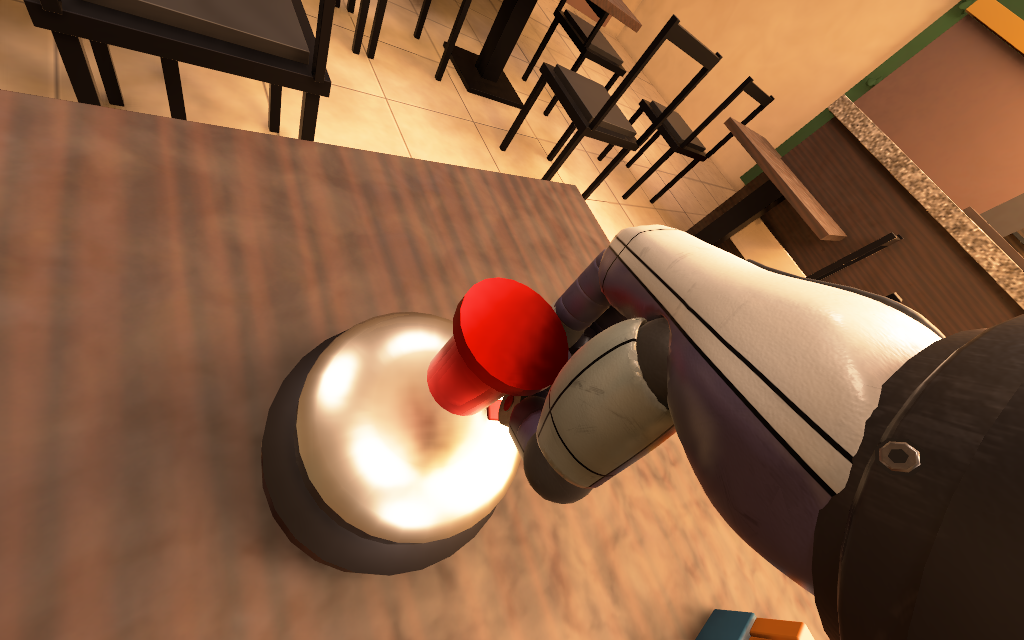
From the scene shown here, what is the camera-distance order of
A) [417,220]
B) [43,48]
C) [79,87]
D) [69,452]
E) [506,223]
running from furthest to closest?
[43,48] → [79,87] → [506,223] → [417,220] → [69,452]

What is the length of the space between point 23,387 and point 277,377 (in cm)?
9.8

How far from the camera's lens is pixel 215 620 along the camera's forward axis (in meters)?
0.161

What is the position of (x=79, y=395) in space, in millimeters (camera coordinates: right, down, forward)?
(-208, 36, 173)

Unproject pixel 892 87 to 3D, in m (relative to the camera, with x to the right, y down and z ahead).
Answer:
(2.368, -1.447, 2.237)

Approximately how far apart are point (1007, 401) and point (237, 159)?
38.1cm

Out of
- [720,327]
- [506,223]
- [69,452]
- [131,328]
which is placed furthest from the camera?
[506,223]

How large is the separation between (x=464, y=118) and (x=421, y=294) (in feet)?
6.604

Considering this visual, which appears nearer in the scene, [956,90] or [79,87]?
[79,87]

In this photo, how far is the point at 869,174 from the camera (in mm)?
1911

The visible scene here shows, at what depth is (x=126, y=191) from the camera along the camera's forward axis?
0.227 metres

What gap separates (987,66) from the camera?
6.454ft

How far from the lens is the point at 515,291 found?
0.440 ft

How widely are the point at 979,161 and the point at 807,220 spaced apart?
130.3cm

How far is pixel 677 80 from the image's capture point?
4.910 m

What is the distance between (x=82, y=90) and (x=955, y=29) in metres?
3.782

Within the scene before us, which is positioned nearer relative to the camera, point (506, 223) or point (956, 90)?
point (506, 223)

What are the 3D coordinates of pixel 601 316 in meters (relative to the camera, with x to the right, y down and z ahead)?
(0.039, -0.002, 0.156)

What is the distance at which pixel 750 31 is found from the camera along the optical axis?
423.0 centimetres

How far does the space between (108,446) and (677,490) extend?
0.408 metres

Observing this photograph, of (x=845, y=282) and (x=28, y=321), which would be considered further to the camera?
(x=845, y=282)

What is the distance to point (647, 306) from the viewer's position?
0.089 meters

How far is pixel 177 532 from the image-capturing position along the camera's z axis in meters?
0.168
